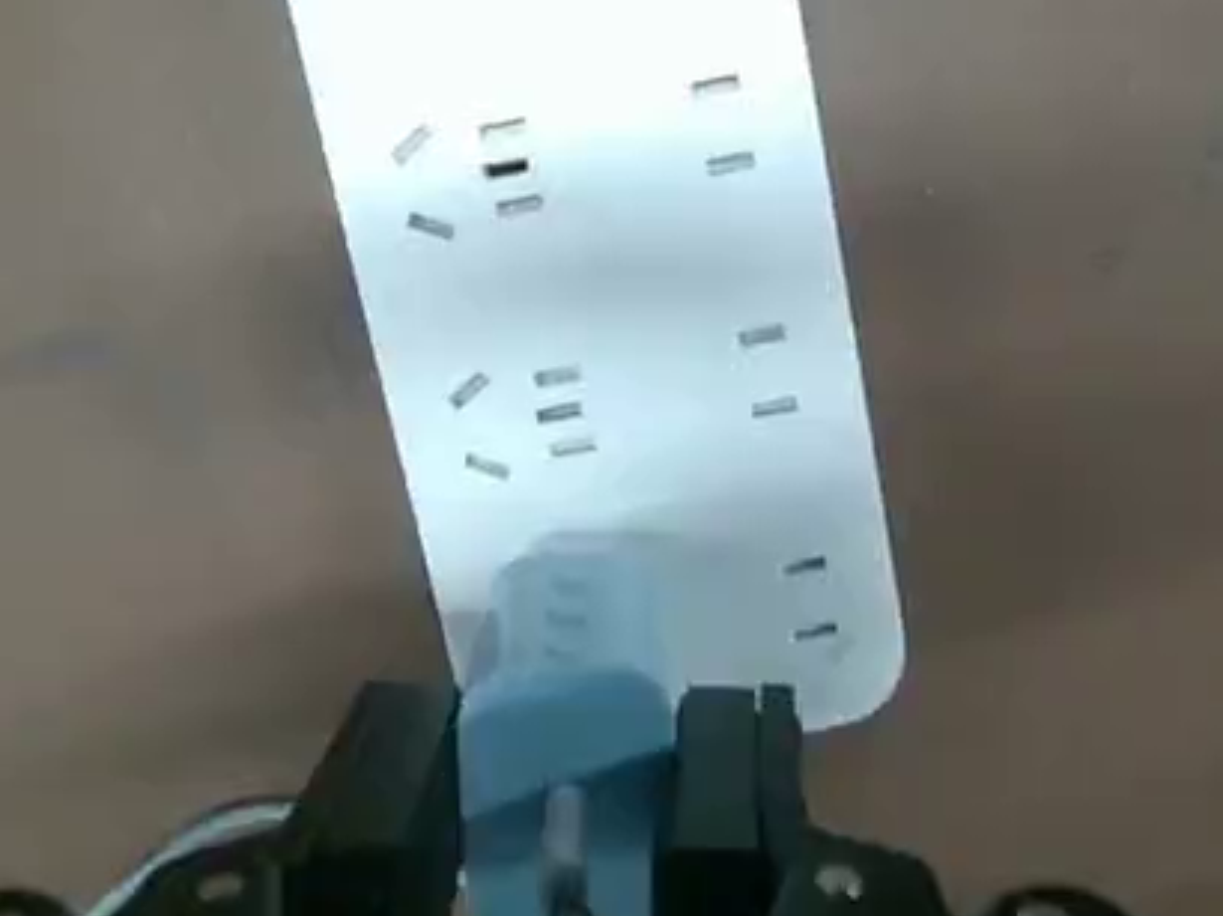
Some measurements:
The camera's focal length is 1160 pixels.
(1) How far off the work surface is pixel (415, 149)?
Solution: 22 mm
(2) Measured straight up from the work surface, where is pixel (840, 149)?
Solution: 0 mm
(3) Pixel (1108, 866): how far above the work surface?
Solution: 0 mm
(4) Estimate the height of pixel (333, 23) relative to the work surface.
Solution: 22 mm
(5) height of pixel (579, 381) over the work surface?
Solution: 24 mm
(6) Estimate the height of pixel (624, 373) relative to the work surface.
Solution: 24 mm
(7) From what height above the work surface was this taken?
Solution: 216 mm
